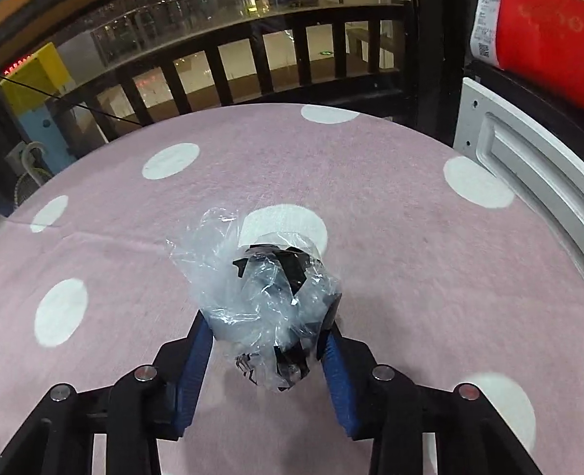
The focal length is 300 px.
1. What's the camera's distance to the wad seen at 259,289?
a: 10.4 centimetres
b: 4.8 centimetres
a
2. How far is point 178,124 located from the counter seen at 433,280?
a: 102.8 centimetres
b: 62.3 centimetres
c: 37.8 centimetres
c
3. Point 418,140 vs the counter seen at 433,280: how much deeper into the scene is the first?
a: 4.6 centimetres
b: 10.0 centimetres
b
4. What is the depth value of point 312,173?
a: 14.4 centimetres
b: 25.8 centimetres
b
